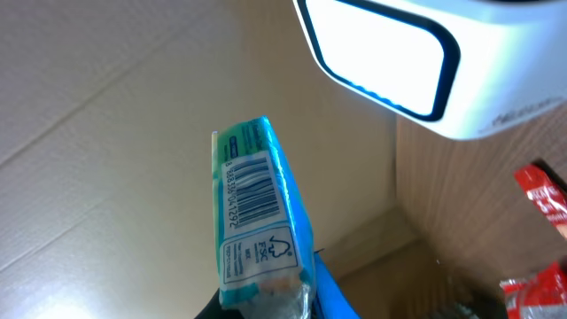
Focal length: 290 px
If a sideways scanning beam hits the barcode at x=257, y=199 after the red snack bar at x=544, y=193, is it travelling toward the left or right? Left.
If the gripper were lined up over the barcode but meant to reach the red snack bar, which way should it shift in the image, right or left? Right.
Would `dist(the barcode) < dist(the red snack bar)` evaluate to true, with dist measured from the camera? Yes.
